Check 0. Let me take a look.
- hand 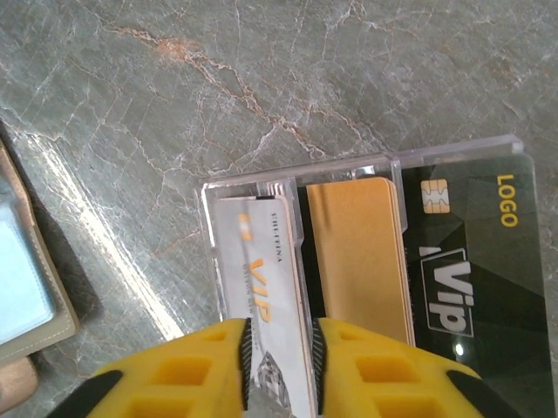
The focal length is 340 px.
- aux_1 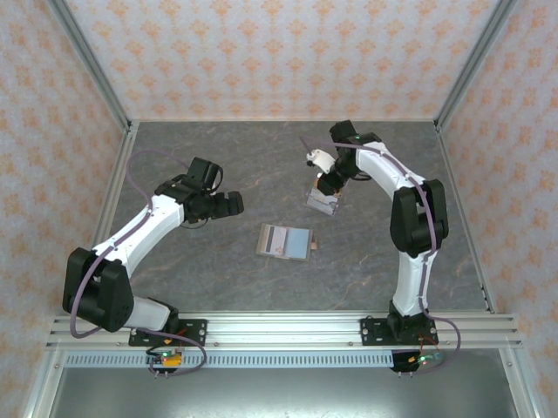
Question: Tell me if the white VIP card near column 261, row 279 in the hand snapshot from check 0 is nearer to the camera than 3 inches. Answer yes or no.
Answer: No

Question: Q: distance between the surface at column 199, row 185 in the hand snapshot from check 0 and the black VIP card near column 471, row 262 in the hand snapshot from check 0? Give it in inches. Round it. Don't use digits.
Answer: Five inches

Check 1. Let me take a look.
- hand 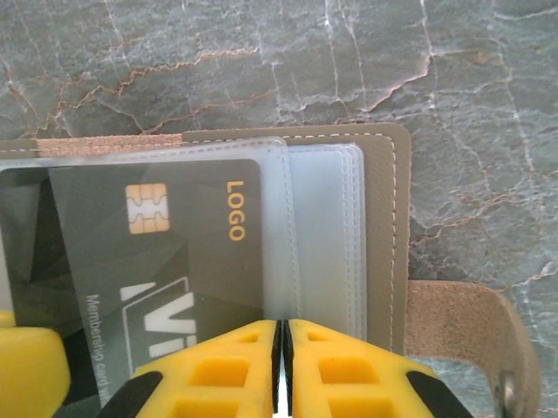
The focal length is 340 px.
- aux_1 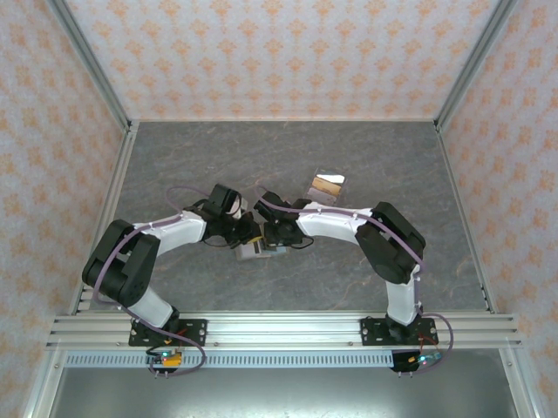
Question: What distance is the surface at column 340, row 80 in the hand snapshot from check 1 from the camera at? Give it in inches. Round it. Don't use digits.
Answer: Three inches

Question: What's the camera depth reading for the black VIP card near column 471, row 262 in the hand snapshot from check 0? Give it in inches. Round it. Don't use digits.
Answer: Four inches

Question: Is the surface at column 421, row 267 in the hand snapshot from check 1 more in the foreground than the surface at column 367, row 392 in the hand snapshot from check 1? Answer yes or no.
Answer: No

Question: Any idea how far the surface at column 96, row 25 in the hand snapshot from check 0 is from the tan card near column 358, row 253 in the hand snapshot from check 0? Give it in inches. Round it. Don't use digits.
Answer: Six inches

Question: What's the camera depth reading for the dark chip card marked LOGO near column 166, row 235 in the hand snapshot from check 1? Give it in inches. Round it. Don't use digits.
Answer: Three inches

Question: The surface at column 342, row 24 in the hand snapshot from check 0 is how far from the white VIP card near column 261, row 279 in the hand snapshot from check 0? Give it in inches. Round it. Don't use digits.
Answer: Five inches

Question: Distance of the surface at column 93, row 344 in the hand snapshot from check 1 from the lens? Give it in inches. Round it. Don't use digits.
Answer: Four inches

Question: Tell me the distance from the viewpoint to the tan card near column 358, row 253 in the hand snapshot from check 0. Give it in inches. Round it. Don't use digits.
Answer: Five inches

